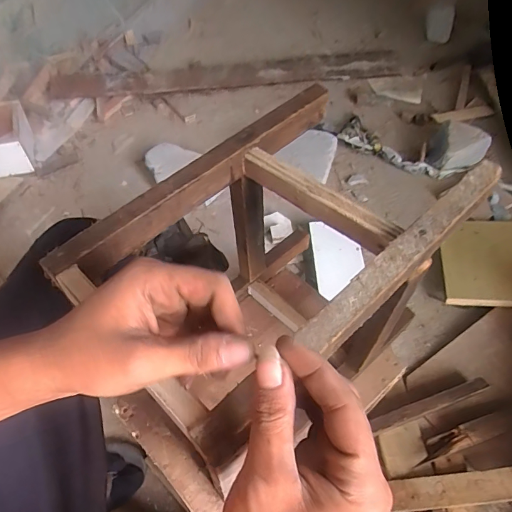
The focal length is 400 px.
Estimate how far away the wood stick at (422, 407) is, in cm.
68.1
